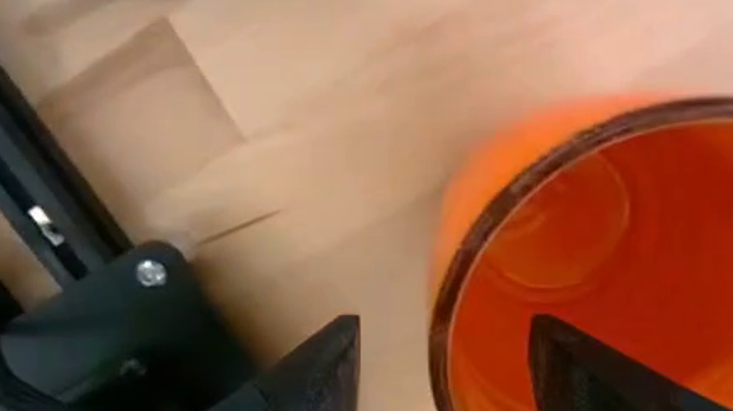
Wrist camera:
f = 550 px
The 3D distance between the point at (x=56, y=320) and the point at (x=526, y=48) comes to 182 mm.
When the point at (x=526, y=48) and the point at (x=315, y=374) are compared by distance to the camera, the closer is the point at (x=315, y=374).
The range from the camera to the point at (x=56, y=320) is 187 mm.
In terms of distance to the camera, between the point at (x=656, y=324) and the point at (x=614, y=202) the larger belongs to the point at (x=614, y=202).
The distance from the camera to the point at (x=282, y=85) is 187 mm.
